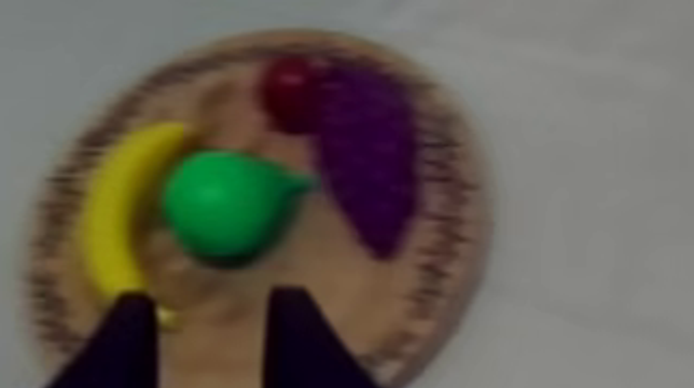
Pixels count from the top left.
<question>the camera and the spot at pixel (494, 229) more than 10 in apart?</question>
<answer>Yes.</answer>
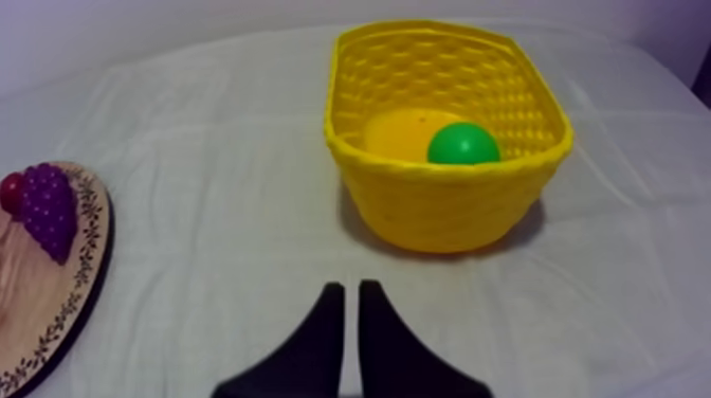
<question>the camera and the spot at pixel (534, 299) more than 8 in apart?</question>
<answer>Yes.</answer>
